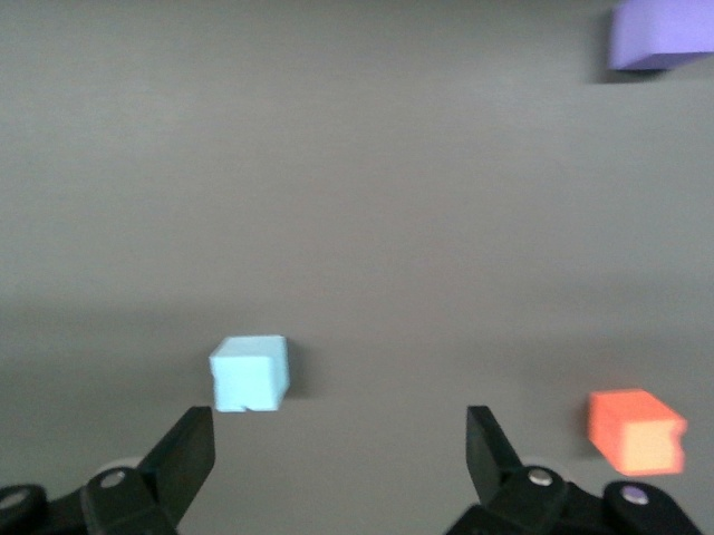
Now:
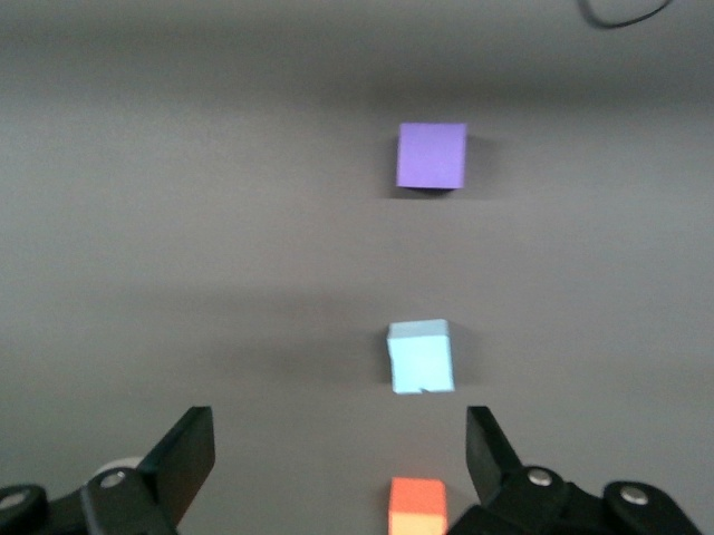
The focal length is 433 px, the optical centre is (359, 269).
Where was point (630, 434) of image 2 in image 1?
out of view
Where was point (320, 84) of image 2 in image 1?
out of view
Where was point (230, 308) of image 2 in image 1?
[417, 225]
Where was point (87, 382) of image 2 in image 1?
[234, 334]
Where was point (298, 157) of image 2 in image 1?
[501, 40]
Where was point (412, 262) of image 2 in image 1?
[625, 154]
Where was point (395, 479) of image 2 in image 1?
[594, 394]
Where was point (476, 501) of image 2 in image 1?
on the gripper
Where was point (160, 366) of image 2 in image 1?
[328, 303]
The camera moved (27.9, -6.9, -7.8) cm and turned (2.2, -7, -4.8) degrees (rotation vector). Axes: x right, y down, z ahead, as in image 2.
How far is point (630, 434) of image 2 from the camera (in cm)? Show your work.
Match in image 1: out of view, so can't triangulate
Depth ~ 48.8 cm
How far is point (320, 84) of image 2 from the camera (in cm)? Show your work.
Match in image 1: out of view, so can't triangulate
Depth ~ 47.3 cm
